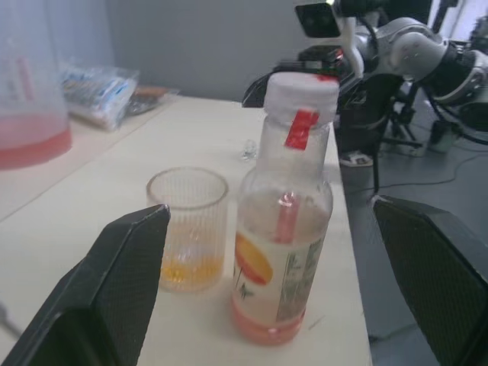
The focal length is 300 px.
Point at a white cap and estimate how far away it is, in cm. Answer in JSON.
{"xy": [293, 91], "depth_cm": 15.8}
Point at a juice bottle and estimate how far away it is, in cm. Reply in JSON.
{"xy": [285, 197], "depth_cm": 18.3}
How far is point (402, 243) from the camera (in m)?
0.08
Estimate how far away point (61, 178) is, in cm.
42.3
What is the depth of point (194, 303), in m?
0.27
